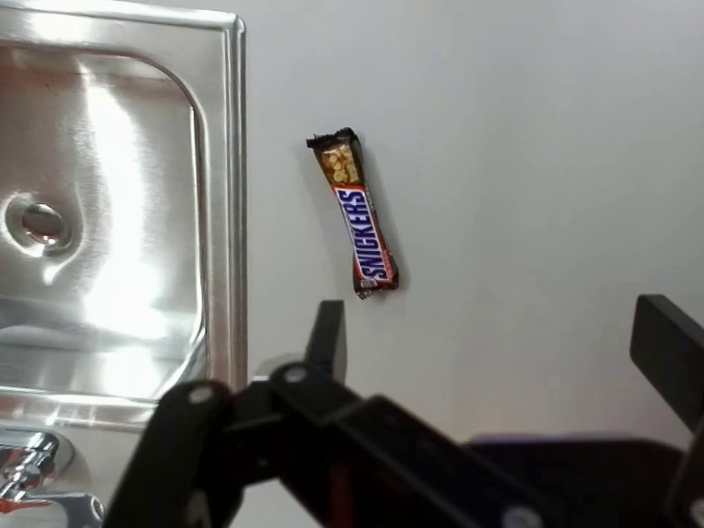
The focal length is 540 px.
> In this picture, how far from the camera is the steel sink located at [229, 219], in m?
That's 0.426 m.
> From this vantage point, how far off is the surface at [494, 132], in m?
About 0.383 m.
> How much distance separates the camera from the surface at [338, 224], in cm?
Depth: 42.3 cm.
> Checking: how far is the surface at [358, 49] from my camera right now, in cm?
Estimated at 37.1 cm.
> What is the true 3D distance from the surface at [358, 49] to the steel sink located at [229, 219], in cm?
My estimate is 16.1 cm.
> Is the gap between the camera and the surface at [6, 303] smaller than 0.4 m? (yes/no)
No.
